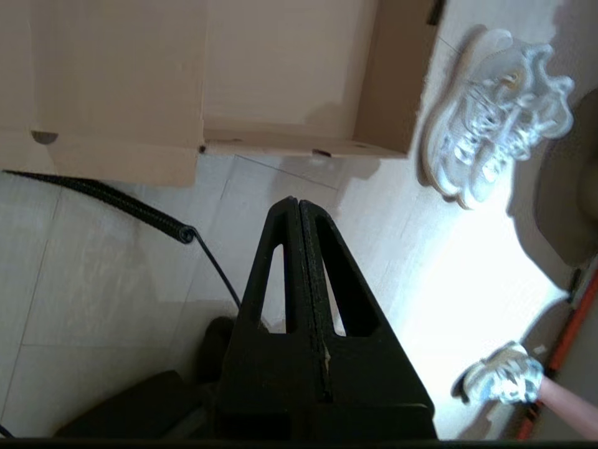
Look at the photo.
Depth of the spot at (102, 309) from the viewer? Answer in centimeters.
About 55.4 centimeters

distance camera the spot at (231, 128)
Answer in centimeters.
About 56.3 centimeters

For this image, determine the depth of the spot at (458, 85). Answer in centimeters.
About 74.4 centimeters

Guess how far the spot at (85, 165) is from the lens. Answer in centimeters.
About 43.2 centimeters

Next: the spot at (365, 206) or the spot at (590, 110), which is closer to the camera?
The spot at (365, 206)

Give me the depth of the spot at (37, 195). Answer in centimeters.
About 46.7 centimeters

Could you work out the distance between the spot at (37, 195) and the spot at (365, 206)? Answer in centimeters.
About 52.7 centimeters

